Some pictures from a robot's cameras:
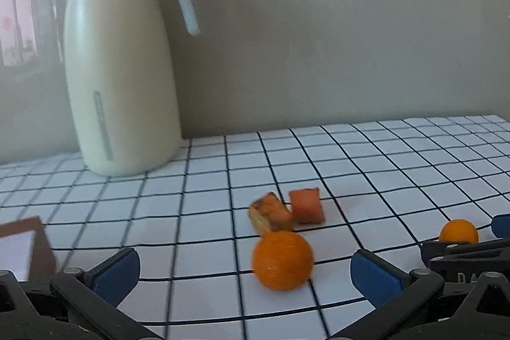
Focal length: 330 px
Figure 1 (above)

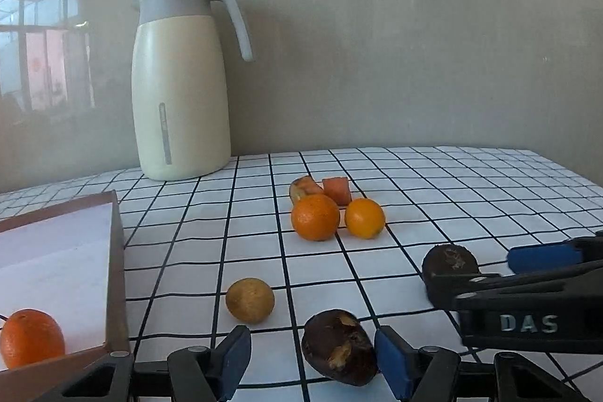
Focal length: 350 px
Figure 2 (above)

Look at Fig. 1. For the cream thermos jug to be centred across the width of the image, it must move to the right.
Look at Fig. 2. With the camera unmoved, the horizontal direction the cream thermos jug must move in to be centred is right.
